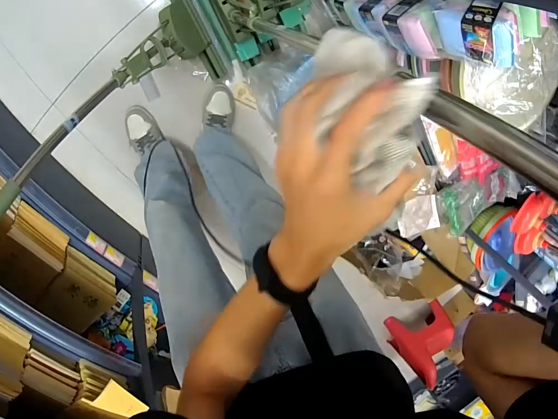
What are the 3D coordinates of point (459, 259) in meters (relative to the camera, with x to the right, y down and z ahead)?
(0.925, 0.279, 1.607)

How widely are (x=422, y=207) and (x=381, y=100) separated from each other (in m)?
1.164

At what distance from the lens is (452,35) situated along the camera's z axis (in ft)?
1.445

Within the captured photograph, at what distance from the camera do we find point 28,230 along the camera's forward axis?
0.744 meters

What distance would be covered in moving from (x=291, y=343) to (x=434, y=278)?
1.346 m

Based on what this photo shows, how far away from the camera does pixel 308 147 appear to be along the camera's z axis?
22.7 cm

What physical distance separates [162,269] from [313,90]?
0.466 metres

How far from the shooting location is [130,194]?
1073 millimetres

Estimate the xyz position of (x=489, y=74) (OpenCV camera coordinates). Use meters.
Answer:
(0.316, -0.205, 0.423)

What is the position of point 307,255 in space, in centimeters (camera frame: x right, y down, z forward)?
(2.3, 3.8, 28.4)

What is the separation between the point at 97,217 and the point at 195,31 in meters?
0.672

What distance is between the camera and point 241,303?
12.44 inches

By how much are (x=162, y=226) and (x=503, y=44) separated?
2.204ft

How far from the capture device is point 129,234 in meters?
1.097

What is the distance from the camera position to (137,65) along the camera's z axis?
67.3 cm

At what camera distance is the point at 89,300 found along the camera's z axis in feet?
3.116

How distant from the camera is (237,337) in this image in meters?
0.321
